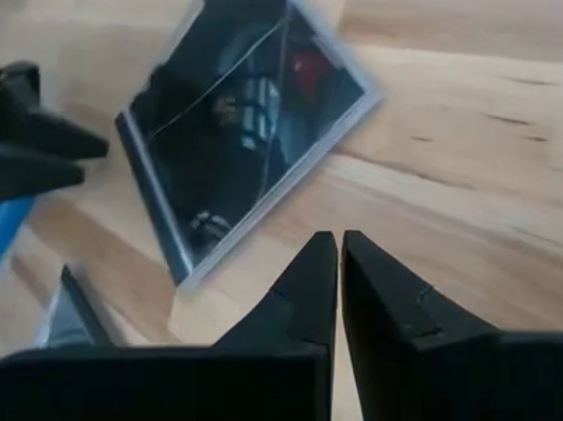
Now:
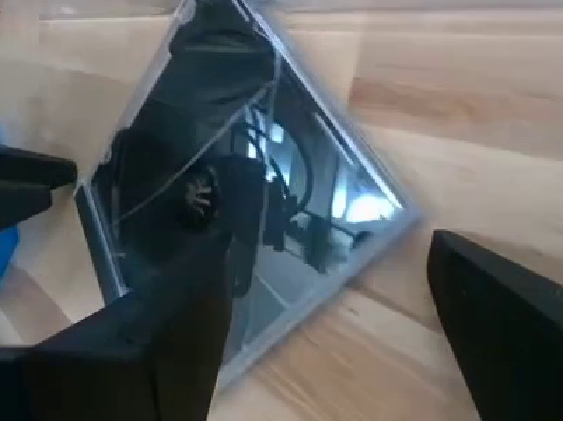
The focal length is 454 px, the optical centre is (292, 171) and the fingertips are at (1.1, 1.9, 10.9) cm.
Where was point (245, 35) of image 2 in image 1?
out of view
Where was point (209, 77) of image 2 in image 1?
[234, 18]
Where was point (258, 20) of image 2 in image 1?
out of view
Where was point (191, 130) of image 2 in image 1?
[217, 60]
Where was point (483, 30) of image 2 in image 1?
out of view
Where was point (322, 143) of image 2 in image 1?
[319, 59]
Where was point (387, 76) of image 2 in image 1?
[369, 12]
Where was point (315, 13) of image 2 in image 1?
out of view
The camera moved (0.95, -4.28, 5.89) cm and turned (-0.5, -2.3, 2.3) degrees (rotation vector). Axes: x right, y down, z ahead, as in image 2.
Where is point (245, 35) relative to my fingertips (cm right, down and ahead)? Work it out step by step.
Same point in image 1: out of view, so can't triangulate
Estimated depth ≈ 16.5 cm
Right of the camera = (x − centre x) × depth ÷ focal length = (245 − 292) × 16.5 ÷ 454 = -1.7 cm
Down from the camera = (y − centre y) × depth ÷ focal length = (35 − 171) × 16.5 ÷ 454 = -4.9 cm
From the fingertips = (right, down, depth) − fingertips = (-1.7, -4.9, 16.5) − (1.1, 1.9, 10.9) = (-2.8, -6.8, 5.6) cm
Would the fingertips close on that exact spot? no
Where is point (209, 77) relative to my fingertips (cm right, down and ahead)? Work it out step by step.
Same point in image 1: (234, 18)
Lens distortion: small
With the camera's turn undone = (234, 18) rotated by (0.5, 2.3, -2.3) degrees = (246, 16)
Parallax in y = 16 − 77 = -61 px
Pixels from centre = 16 − 171 = -155 px
Depth = (focal length × move down − pixels from centre × move ahead) ÷ parallax = (454 × (-4.28) − (-155) × 5.89) ÷ (-61) = (-1943.12 − (-912.95)) ÷ (-61) = -1030.17 ÷ (-61) = 16.9 cm
Right of the camera = (x − centre x) × depth ÷ focal length = (209 − 292) × 16.9 ÷ 454 = -3.1 cm
Down from the camera = (y − centre y) × depth ÷ focal length = (77 − 171) × 16.9 ÷ 454 = -3.5 cm
From the fingertips = (right, down, depth) − fingertips = (-3.1, -3.5, 16.9) − (1.1, 1.9, 10.9) = (-4.2, -5.4, 6.0) cm
Would the fingertips close on that exact spot? no
